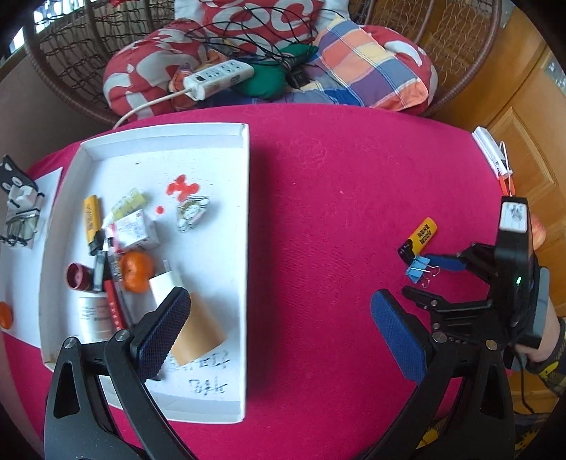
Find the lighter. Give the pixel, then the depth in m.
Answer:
[423, 233], 0.233 m

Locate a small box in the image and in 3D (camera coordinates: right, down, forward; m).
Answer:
[135, 229], at (-0.136, -0.002, 0.173)

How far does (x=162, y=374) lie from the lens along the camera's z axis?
0.518 feet

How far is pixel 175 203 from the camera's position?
8.71 inches

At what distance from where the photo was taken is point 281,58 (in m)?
0.376

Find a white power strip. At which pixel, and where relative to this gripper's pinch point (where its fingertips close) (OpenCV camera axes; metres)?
[219, 76], offset (-0.100, -0.289, 0.152)

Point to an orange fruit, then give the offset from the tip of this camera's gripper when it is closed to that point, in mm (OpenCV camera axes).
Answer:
(135, 270), offset (-131, 1, 34)

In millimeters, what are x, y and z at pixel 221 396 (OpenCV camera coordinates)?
(-56, 159, 160)

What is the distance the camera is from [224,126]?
226mm

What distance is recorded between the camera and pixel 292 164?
0.259m

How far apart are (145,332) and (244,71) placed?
407mm

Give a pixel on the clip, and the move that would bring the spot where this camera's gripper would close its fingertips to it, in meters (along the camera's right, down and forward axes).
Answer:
[417, 270], offset (0.161, 0.011, 0.084)

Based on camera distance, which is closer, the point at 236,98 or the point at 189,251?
the point at 189,251

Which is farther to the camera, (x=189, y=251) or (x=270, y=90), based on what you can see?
(x=270, y=90)

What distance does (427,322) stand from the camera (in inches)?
8.08

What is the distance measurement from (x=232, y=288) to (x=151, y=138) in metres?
0.212

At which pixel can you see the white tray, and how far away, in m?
[243, 247], 0.176 m

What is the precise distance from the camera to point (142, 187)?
22.3 cm

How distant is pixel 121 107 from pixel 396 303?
0.421 metres

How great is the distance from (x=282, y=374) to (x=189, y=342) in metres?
0.097

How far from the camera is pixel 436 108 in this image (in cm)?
33.2

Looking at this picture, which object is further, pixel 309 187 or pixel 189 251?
pixel 309 187

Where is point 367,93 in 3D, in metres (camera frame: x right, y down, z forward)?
(0.171, -0.270, 0.341)
